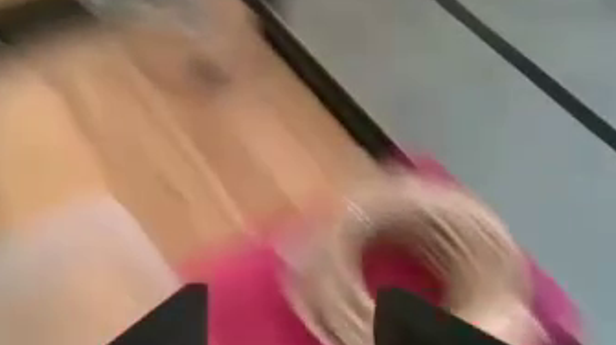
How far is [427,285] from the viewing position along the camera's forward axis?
50.5cm

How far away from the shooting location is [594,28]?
2205mm

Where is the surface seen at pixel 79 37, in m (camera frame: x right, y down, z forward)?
(-0.259, -0.153, 0.662)

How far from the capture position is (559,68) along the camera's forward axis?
80.88 inches

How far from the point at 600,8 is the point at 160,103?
2102 millimetres

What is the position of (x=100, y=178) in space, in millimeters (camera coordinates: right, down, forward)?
(-199, 6, 553)

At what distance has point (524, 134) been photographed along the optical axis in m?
1.854

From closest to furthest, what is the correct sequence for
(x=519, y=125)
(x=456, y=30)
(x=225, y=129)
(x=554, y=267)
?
(x=225, y=129)
(x=554, y=267)
(x=519, y=125)
(x=456, y=30)

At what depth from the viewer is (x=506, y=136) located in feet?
6.031

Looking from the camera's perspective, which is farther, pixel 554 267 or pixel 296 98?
pixel 554 267

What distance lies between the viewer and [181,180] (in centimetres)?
56.5

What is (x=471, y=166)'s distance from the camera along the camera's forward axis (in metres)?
1.750

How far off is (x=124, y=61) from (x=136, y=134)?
10.6 cm

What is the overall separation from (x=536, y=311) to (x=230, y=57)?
38.8 cm

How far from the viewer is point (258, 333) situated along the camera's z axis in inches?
19.04

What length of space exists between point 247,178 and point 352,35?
1.530 m

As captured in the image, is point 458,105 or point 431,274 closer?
point 431,274

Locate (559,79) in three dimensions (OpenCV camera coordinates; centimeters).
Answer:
(79.4, -29.2, 202.3)

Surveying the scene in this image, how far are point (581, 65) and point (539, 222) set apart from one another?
69.8cm

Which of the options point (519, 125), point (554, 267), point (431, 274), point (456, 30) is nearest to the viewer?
point (431, 274)

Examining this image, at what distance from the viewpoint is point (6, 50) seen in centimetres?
63.7

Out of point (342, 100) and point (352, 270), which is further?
point (342, 100)

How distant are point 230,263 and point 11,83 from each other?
332mm
